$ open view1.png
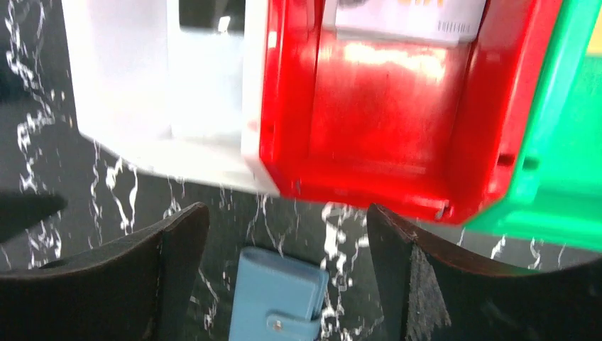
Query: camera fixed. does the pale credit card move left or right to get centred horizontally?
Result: Left.
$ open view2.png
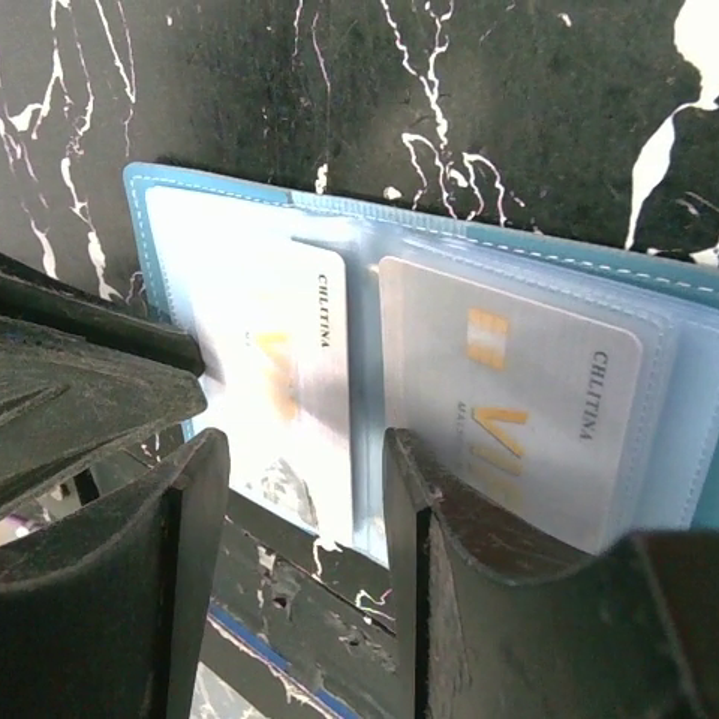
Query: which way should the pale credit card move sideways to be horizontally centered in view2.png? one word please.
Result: Left.
